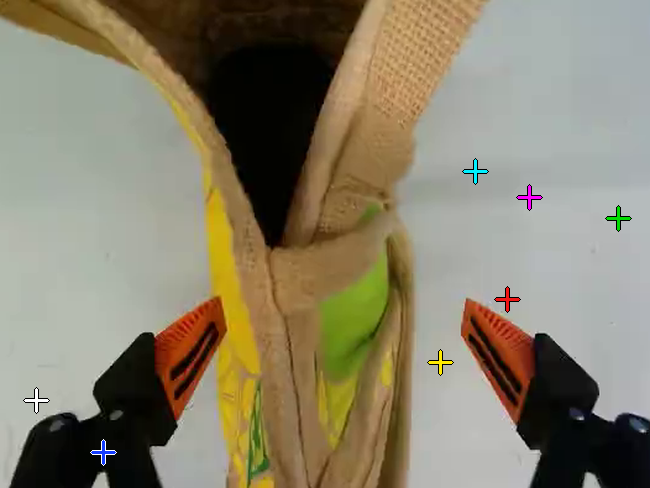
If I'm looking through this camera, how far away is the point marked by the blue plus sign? roughly 9.8 centimeters
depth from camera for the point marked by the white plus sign roughly 39.9 centimeters
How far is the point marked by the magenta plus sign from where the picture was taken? roughly 37.4 centimeters
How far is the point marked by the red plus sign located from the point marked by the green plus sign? roughly 19.2 centimeters
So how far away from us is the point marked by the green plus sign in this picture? roughly 37.9 centimeters
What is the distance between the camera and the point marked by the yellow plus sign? roughly 40.3 centimeters
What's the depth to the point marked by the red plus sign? roughly 39.2 centimeters
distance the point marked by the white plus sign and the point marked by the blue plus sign roughly 45.4 centimeters
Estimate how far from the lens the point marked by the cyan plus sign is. roughly 36.9 centimeters
